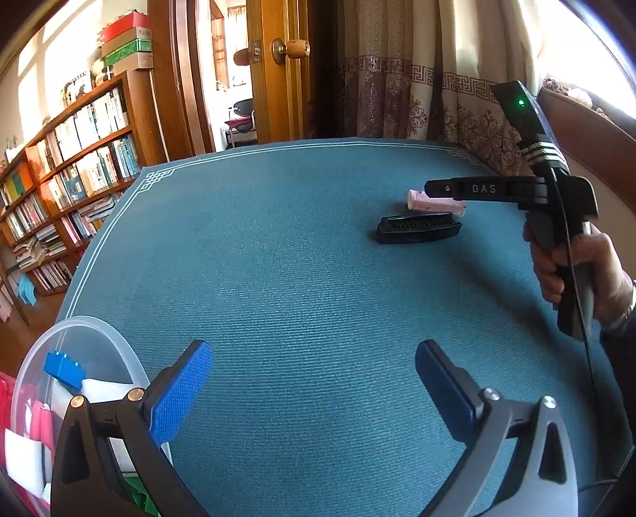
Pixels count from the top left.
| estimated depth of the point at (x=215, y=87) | 2128 mm |
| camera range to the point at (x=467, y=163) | 407 mm |
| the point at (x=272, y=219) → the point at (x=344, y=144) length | 275 mm |
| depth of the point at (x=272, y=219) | 263 mm |
